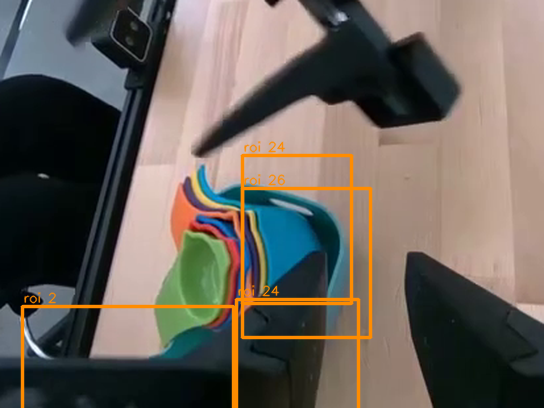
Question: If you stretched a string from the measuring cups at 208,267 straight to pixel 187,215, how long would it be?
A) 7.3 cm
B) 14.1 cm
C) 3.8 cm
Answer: C) 3.8 cm

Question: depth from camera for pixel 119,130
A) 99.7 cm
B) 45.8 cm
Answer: B) 45.8 cm

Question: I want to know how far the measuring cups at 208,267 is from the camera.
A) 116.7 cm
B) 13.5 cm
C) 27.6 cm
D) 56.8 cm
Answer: C) 27.6 cm

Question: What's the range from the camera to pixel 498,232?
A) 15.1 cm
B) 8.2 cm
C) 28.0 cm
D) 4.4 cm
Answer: C) 28.0 cm

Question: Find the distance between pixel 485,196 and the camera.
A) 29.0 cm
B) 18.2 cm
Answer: A) 29.0 cm

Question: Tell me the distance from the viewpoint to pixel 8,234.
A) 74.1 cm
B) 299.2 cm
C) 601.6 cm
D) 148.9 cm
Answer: A) 74.1 cm

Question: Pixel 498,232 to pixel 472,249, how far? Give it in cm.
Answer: 2.2 cm

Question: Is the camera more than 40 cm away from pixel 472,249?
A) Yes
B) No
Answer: B) No

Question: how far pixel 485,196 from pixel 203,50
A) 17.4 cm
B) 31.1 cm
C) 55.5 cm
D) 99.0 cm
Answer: B) 31.1 cm

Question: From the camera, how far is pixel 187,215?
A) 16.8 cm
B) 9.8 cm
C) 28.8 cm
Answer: C) 28.8 cm

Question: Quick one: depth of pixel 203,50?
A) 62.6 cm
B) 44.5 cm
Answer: B) 44.5 cm

